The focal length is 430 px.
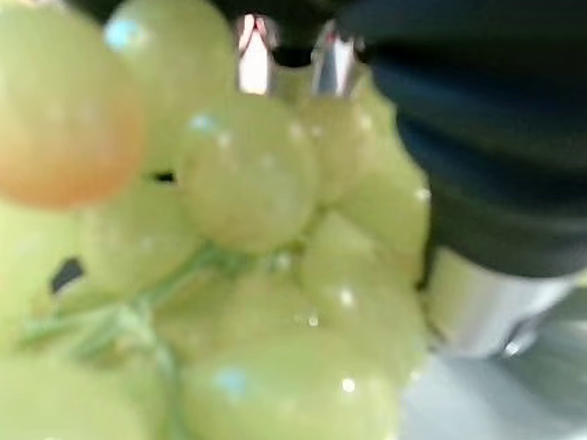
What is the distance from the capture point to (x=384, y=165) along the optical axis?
0.10 meters

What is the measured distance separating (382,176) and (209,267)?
46mm

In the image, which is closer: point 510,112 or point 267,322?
point 510,112

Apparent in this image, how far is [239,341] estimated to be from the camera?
0.07 meters

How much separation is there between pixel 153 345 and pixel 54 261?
0.079ft

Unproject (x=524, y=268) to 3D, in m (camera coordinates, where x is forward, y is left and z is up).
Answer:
(0.072, -0.036, -0.008)

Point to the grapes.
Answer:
(150,301)

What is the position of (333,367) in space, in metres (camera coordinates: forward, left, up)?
(0.070, -0.006, -0.024)

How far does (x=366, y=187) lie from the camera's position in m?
0.11

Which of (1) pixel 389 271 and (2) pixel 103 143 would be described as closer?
(2) pixel 103 143

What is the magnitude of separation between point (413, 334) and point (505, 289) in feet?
0.07

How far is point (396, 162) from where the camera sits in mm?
104

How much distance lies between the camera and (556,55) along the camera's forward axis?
4.4 cm

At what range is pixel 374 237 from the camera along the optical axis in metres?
0.10

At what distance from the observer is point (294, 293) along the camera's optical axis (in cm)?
8.6

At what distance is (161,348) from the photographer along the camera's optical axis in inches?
2.91

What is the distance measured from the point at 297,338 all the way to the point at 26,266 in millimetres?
49

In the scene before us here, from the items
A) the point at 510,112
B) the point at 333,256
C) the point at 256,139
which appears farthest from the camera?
the point at 333,256
